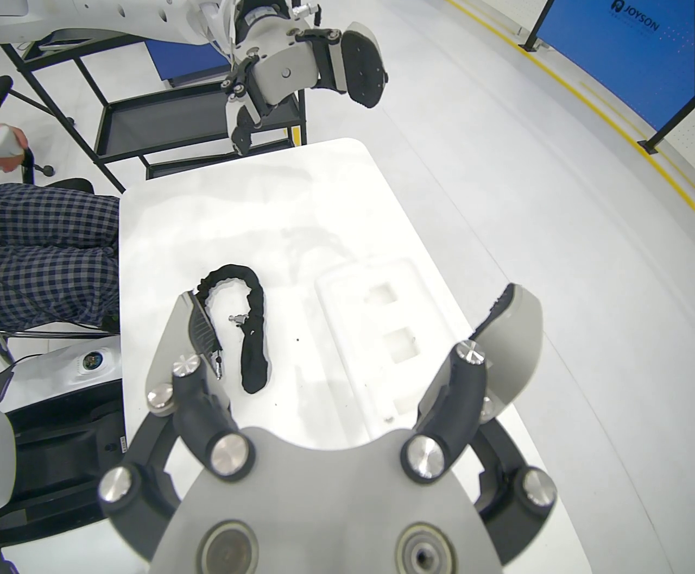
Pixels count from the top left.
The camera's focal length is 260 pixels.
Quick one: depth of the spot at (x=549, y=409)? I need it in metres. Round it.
0.95 m
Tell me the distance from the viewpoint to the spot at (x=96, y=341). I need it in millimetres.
681 mm
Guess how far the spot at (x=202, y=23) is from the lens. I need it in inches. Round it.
11 in
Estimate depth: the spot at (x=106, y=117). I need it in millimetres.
980 mm
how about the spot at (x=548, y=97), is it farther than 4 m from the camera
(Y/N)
N
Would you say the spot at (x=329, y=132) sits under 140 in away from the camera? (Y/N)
Y
